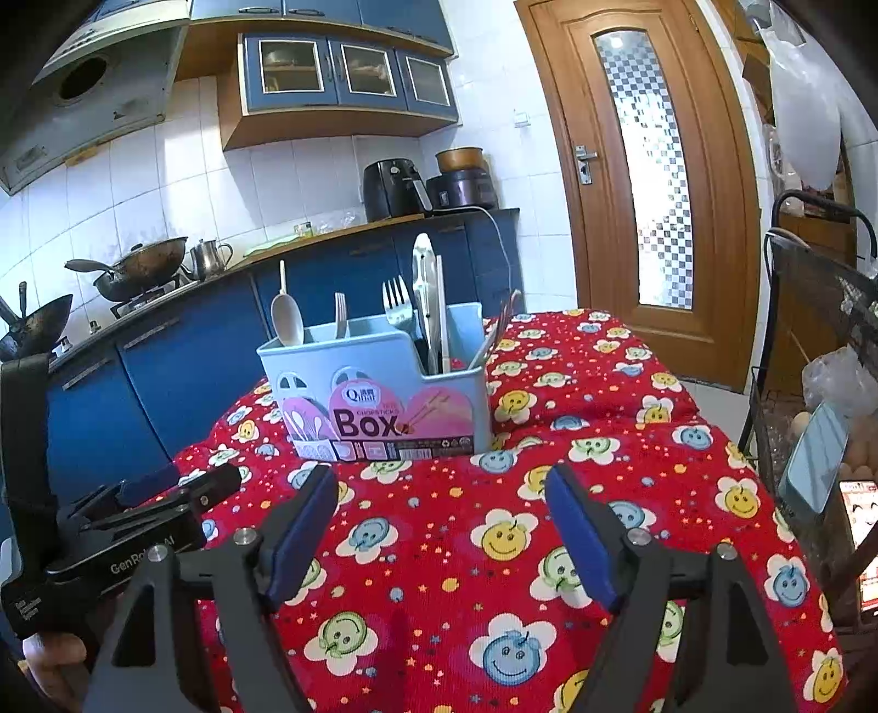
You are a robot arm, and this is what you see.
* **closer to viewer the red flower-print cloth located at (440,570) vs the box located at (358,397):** The red flower-print cloth
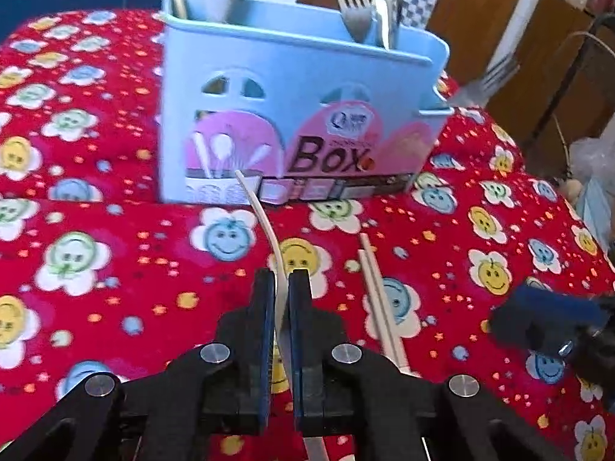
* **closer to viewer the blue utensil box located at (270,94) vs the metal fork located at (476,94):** The blue utensil box
